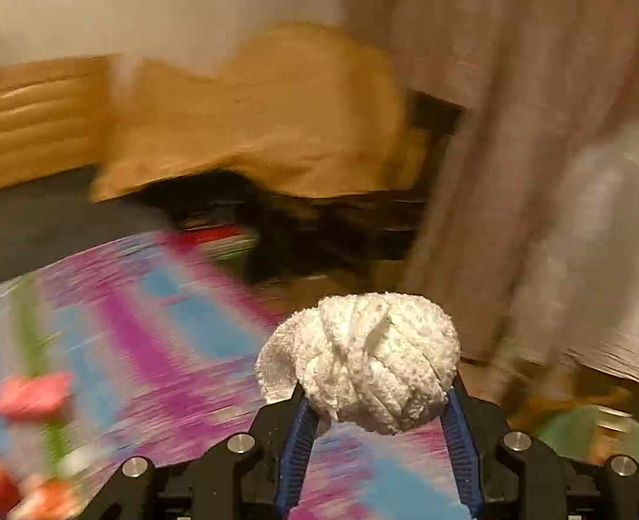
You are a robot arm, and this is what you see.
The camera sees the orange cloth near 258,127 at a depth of 145.6 cm.
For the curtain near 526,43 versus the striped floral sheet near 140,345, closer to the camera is the striped floral sheet.
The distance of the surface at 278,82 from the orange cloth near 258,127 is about 28.1 cm.
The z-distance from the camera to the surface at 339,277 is 182.9 cm.
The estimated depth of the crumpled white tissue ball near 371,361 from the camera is 9.3 cm.
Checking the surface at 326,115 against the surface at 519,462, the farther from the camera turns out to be the surface at 326,115.
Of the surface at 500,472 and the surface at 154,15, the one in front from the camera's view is the surface at 500,472.
